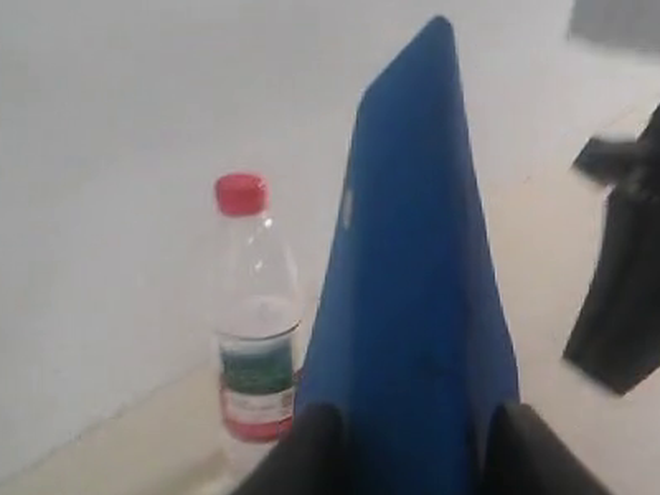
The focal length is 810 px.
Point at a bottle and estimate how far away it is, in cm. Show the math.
Position in the image: (256, 312)
Endpoints: (213, 322), (299, 322)
Size in pixels = 299 − 213 = 86 px
Physical size ≈ 5.5 cm
Depth = focal length × physical size ÷ size in pixels = 810 × 5.5 ÷ 86 = 51.8 cm
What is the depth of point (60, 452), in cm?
60.9
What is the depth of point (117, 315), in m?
0.60
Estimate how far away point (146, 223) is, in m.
0.60
